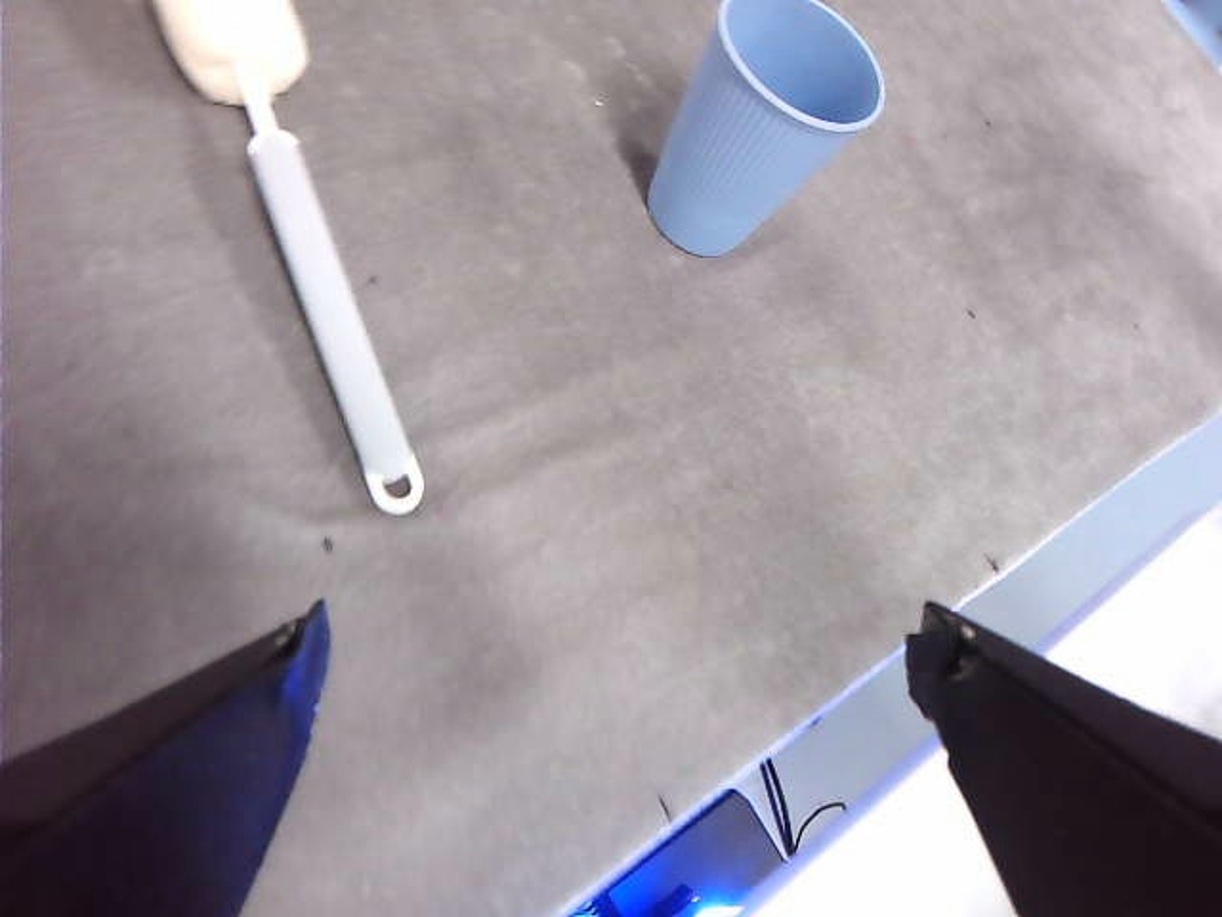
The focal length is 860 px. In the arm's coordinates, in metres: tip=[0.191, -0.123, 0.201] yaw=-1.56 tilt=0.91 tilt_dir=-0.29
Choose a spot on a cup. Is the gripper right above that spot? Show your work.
Cup: pixel (795, 62)
Going straight down, the gripper lands at: (425, 800)
Gap right in the image ~ 0.135 m
Gap up in the image ~ 0.338 m
Image right, in the arm's axes = (cos(yaw), sin(yaw)) = (cos(-1.56), sin(-1.56)) = (0.011, -1.000)
Image up, in the arm's axes = (-sin(yaw), cos(yaw)) = (1.000, 0.011)
Move = gap right * image right + gap up * image up = 0.135 * (0.011, -1.000) + 0.338 * (1.000, 0.011) = (0.339, -0.131) m
Target = tip + move = (0.191, -0.123) + (0.339, -0.131) = (0.530, -0.254) m
Length of the move = sqrt(0.339**2 + (-0.131)**2) = 0.363 m
Lined up (within 0.02 m)? 0.363 >= 0.02, so no
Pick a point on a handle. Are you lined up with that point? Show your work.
Handle: pixel (298, 220)
Going straight down, the gripper lands at: (425, 800)
Gap right in the image ~ -0.077 m
Gap up in the image ~ 0.214 m
Image right, in the arm's axes = (cos(yaw), sin(yaw)) = (cos(-1.56), sin(-1.56)) = (0.011, -1.000)
Image up, in the arm's axes = (-sin(yaw), cos(yaw)) = (1.000, 0.011)
Move = gap right * image right + gap up * image up = -0.077 * (0.011, -1.000) + 0.214 * (1.000, 0.011) = (0.213, 0.079) m
Target = tip + move = (0.191, -0.123) + (0.213, 0.079) = (0.404, -0.044) m
Length of the move = sqrt(0.213**2 + 0.079**2) = 0.227 m
Lined up (within 0.02 m)? 0.227 >= 0.02, so no
